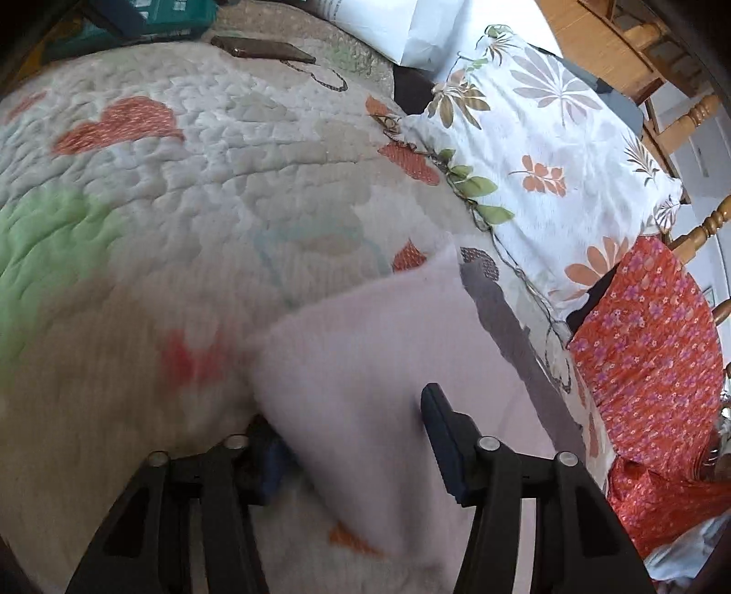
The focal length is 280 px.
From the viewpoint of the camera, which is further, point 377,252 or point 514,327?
point 514,327

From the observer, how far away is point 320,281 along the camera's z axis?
0.154 metres

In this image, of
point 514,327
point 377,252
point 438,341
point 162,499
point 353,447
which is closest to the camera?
point 162,499

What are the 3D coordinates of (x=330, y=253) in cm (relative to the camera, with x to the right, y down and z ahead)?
(-1.9, -3.8, 16.9)

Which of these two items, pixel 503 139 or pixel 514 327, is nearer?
pixel 514 327

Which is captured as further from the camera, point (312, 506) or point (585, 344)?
point (585, 344)

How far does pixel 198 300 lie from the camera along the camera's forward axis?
0.104 metres

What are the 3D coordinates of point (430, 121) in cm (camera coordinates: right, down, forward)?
(10.0, -27.9, 32.7)

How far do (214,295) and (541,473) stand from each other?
0.138m

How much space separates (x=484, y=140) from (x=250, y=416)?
1.380 ft

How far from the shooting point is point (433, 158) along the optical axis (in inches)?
13.77

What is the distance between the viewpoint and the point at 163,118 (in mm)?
119

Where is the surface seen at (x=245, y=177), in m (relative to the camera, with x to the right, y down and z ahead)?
(-0.072, -0.085, 0.149)

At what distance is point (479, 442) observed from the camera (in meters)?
0.075

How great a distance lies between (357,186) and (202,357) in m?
0.186

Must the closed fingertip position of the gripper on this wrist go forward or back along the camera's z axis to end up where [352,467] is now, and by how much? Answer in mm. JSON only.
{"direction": "back", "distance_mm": 26}

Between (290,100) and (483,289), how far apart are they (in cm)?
26.8

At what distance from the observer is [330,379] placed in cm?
11.8

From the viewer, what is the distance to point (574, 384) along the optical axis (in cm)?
34.6

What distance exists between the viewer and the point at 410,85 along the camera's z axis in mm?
425

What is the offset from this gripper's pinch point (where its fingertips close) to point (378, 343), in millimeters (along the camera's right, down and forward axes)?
(8, -22, 13)

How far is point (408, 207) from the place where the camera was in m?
0.255

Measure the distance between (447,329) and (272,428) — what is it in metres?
0.132

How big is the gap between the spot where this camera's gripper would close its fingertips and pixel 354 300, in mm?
50

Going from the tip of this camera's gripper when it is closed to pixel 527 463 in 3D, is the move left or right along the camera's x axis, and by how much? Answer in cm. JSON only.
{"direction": "right", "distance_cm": 4.9}

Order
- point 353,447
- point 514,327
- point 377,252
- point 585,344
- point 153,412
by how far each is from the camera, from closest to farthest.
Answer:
point 153,412 → point 353,447 → point 377,252 → point 514,327 → point 585,344

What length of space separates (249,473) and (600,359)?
632mm
